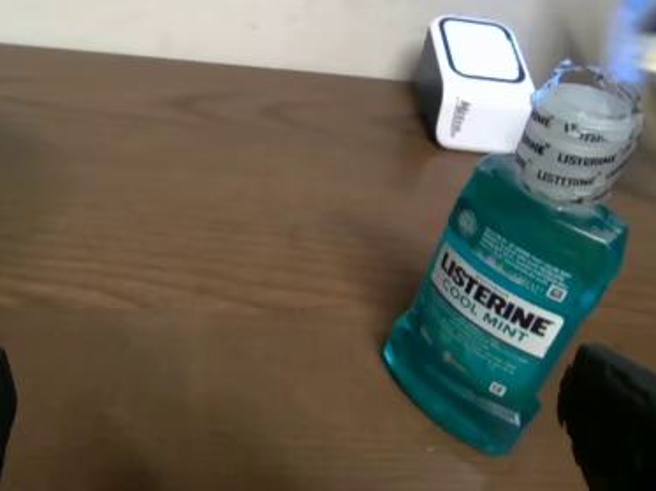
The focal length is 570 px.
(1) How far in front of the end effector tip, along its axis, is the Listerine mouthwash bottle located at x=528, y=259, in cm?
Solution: About 11.2cm, forward only.
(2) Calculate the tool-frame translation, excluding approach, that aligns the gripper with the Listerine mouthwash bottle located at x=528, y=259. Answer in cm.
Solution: Move 9.5cm right and 5.3cm down.
